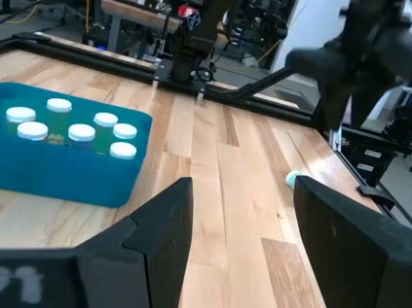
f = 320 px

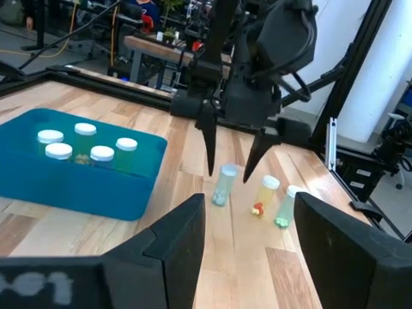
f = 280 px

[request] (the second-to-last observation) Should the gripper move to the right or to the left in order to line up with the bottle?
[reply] left
